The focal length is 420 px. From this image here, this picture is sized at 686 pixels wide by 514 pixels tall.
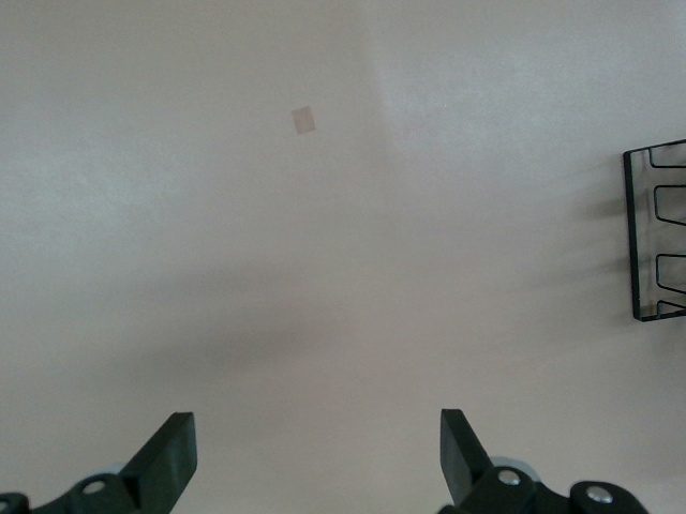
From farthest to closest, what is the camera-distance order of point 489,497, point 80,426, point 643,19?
point 80,426 → point 643,19 → point 489,497

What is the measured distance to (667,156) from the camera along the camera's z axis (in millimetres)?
518

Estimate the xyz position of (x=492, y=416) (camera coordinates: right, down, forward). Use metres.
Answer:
(0.207, 0.219, 0.586)

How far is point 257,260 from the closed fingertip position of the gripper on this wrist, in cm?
40.4

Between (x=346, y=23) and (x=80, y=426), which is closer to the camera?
(x=346, y=23)

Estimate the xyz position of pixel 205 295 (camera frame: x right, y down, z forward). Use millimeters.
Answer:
(-190, 45, 558)

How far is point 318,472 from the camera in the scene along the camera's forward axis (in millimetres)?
605

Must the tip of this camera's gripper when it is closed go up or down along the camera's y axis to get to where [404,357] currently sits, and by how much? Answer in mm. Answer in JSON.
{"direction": "down", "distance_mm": 69}

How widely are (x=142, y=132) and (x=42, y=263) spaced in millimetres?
226

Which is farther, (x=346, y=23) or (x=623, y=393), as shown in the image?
(x=623, y=393)

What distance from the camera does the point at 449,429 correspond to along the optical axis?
0.135 m

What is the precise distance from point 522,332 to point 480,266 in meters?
0.112

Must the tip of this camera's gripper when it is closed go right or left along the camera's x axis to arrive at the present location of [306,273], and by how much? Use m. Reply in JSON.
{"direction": "left", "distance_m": 0.043}

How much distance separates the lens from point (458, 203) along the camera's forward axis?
533 millimetres

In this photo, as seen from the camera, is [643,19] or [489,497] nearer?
[489,497]

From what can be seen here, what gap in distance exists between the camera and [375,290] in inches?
21.84

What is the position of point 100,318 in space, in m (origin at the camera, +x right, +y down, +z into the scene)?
(-0.338, 0.078, 0.566)

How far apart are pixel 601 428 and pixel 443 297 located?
306mm

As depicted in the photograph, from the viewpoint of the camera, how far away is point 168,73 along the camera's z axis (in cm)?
50.7

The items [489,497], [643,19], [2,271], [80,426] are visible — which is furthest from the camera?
[80,426]

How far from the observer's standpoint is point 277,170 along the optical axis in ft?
1.730

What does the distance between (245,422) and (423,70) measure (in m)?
0.529

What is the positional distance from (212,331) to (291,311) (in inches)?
4.42

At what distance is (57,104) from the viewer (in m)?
0.514

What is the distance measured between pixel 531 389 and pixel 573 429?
9.2 cm

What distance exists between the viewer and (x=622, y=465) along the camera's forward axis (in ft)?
1.965

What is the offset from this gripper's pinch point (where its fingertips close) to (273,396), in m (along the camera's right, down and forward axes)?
(-0.092, 0.128, 0.420)
